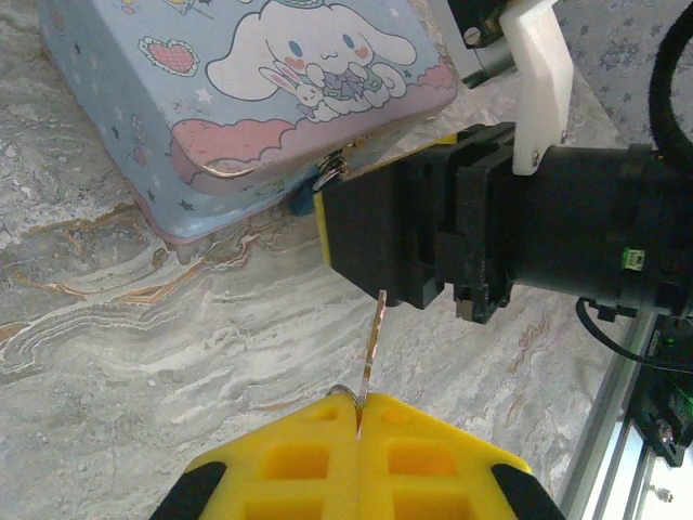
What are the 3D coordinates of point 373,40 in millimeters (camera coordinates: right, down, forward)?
(11, -114, 219)

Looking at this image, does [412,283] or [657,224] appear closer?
[657,224]

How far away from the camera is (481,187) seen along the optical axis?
0.437ft

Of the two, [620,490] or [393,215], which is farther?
[620,490]

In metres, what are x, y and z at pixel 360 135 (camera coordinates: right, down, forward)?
(0.004, -0.056, 0.193)

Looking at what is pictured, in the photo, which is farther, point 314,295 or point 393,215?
point 314,295

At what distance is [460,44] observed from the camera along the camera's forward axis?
0.482 feet

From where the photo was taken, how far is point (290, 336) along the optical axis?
0.729ft

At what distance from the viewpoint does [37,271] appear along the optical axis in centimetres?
17.1

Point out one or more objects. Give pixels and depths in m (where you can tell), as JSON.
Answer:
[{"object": "table", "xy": [162, 358], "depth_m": 0.186}, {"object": "tin", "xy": [249, 98], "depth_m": 0.163}, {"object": "thin key", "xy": [374, 347]}]

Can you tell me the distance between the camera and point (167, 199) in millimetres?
172

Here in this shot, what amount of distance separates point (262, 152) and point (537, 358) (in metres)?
0.271

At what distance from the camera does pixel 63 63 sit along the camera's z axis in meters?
0.186

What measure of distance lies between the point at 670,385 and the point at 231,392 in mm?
419

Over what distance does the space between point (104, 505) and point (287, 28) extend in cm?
20.8

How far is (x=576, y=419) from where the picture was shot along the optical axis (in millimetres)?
330

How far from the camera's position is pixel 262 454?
68mm

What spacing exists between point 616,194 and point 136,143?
175 mm
